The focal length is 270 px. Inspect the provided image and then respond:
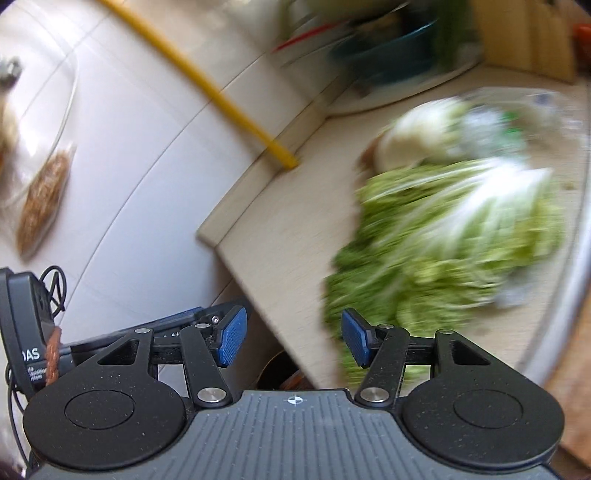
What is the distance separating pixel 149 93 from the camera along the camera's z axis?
322 millimetres

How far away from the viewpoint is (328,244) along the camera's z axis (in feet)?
0.962

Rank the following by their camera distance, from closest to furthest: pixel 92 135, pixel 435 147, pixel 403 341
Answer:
pixel 403 341 → pixel 435 147 → pixel 92 135

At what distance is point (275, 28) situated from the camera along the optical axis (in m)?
0.350

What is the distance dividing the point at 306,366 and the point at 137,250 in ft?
1.113

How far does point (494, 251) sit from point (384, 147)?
153mm

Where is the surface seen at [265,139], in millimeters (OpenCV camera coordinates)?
(-45, -171, 406)

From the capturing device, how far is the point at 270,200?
1.393 ft

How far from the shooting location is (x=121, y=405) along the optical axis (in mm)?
46

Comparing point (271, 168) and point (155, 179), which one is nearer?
point (155, 179)

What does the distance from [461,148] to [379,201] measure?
0.092 m

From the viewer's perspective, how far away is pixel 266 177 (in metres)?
0.455

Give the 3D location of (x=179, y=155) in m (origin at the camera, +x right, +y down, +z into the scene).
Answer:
(-0.178, -0.146, 0.386)

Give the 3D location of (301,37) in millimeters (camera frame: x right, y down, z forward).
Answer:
(11, -334, 343)

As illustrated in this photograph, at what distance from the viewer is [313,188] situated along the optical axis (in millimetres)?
367

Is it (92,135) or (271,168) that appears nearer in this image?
(92,135)

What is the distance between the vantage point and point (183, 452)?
38mm

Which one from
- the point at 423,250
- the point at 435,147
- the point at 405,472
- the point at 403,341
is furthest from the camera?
the point at 435,147

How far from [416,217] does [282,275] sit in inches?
6.45

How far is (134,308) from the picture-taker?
1.434 ft

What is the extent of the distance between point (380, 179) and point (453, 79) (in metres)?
0.252

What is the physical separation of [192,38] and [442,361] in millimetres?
476

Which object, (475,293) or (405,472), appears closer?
(405,472)
